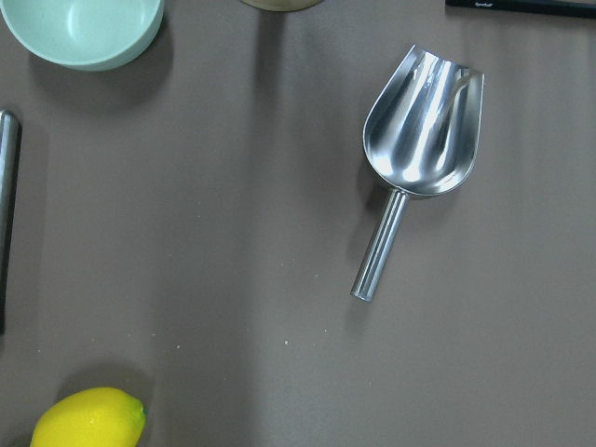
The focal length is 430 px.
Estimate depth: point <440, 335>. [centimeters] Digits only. 39.3
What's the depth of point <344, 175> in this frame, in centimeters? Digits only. 40.1
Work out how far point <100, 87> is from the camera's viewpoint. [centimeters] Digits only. 40.4
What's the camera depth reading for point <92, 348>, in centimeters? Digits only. 38.9
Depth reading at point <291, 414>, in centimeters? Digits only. 38.7
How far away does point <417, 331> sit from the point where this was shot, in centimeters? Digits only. 39.3
